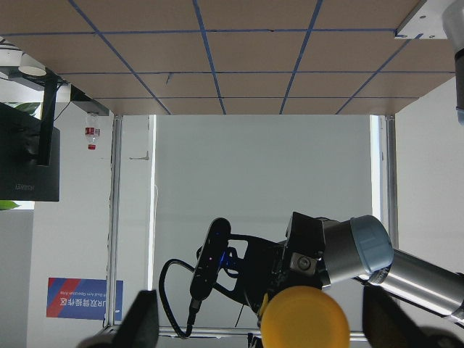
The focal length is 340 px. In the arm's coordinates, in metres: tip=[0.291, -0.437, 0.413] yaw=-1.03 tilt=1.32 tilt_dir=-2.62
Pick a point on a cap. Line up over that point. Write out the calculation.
Cap: pixel (304, 317)
Where the gripper would land: above the picture
Error right in the picture ≈ 0.027 m
Error up in the picture ≈ -0.025 m
Picture right, in the arm's axes = (cos(yaw), sin(yaw)) = (cos(-1.03), sin(-1.03)) = (0.515, -0.857)
Picture up, in the arm's axes = (-sin(yaw), cos(yaw)) = (0.857, 0.515)
Move = error right * picture right + error up * picture up = 0.027 * (0.515, -0.857) + (-0.025) * (0.857, 0.515) = (-0.008, -0.036) m
New position = tip + move = (0.291, -0.437) + (-0.008, -0.036) = (0.283, -0.473) m
Distance to move = sqrt((-0.008)^2 + (-0.036)^2) = 0.037 m
Lined up before the move (within 0.02 m)? 0.037 >= 0.02, so no
